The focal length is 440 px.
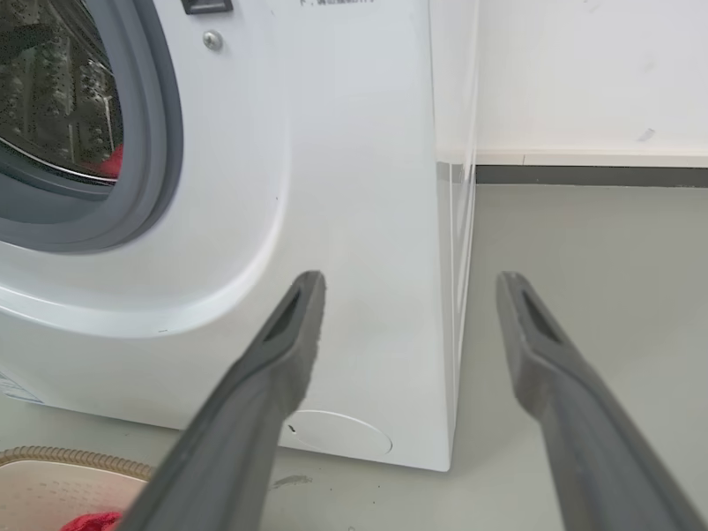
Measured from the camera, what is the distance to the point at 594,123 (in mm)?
720

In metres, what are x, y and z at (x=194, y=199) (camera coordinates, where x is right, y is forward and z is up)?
(-0.100, 0.283, 0.042)

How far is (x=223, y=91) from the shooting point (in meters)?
0.221

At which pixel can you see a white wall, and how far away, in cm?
(678,34), 58.8 cm

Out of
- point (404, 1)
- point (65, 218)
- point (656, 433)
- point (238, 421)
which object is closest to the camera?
point (238, 421)

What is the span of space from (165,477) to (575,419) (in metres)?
0.064

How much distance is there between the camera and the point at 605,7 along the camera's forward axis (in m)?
0.599

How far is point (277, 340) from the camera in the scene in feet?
0.288

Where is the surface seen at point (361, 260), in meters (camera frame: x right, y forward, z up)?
(0.005, 0.253, 0.003)

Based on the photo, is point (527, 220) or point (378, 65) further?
point (527, 220)

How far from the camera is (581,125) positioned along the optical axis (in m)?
0.733

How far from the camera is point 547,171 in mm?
810

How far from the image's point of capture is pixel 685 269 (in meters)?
0.611

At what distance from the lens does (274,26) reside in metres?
0.171

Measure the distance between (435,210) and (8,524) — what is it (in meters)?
0.531

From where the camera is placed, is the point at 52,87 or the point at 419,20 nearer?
the point at 419,20

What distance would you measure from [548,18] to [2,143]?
0.724 meters

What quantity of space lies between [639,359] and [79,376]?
0.673 m
